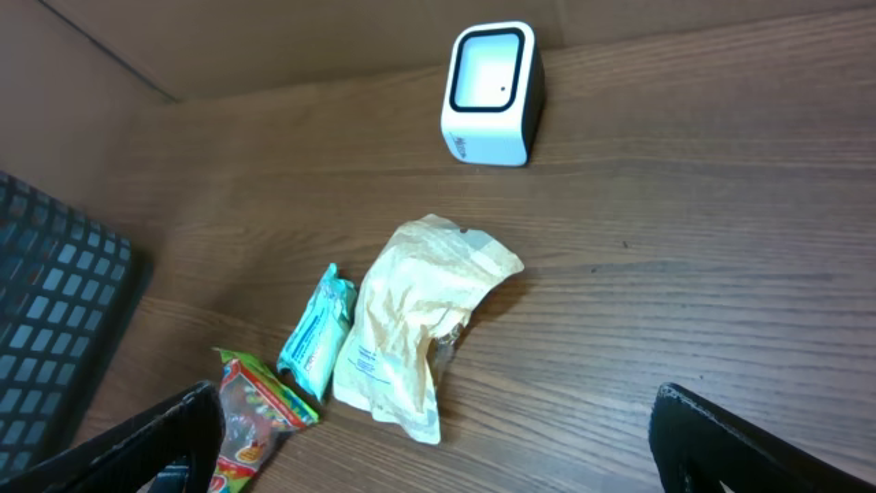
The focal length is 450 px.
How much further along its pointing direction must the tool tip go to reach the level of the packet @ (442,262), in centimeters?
28.5 centimeters

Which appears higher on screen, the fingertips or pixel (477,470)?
the fingertips

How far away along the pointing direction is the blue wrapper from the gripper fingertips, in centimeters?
28.9 centimeters

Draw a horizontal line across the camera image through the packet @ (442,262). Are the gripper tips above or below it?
below

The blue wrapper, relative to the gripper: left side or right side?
left

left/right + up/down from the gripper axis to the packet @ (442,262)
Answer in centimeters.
right by 0.6 centimeters, down by 10.9 centimeters

